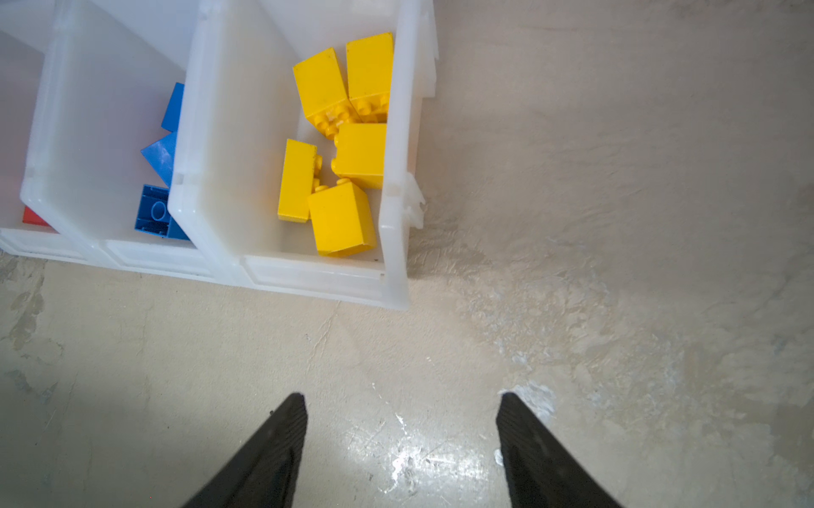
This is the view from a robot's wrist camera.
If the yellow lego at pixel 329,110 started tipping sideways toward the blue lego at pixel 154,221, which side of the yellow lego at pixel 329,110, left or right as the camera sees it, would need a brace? left
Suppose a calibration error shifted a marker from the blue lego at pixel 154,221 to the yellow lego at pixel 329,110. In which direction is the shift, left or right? right
